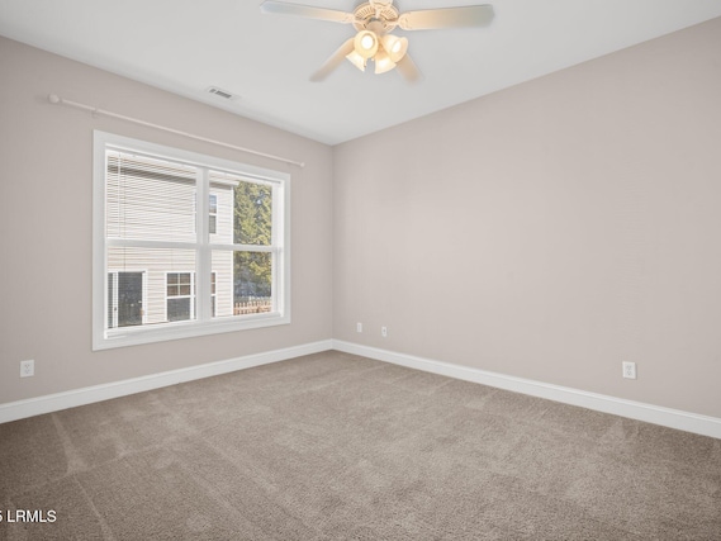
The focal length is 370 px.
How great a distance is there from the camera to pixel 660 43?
2.61 m

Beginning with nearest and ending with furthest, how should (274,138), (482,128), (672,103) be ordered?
(672,103)
(482,128)
(274,138)

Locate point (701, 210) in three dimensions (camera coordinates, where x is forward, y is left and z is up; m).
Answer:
(2.46, -2.28, 0.40)

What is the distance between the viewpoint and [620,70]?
2.77m

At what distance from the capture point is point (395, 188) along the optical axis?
169 inches

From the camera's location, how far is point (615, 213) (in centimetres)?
279

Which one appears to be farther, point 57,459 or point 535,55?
point 535,55

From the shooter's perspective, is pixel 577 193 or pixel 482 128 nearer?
pixel 577 193

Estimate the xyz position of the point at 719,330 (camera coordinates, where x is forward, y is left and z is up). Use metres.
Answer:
(2.40, -2.35, -0.39)

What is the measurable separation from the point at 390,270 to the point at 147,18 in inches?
122

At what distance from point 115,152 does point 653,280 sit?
4414 millimetres

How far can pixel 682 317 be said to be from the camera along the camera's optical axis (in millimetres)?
2527

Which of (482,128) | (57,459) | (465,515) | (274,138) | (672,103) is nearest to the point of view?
(465,515)

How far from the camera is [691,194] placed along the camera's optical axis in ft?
8.16

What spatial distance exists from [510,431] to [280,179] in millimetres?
3503

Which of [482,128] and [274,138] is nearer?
[482,128]

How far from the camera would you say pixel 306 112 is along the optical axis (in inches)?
154

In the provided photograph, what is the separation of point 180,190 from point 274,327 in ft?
5.93

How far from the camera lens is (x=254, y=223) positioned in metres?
4.30

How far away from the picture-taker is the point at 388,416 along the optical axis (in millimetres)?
2795

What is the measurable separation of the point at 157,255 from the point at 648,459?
4.06 meters

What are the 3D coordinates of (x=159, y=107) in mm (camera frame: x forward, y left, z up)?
(3383, 1853, 1504)

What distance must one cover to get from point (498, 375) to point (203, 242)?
10.4 feet
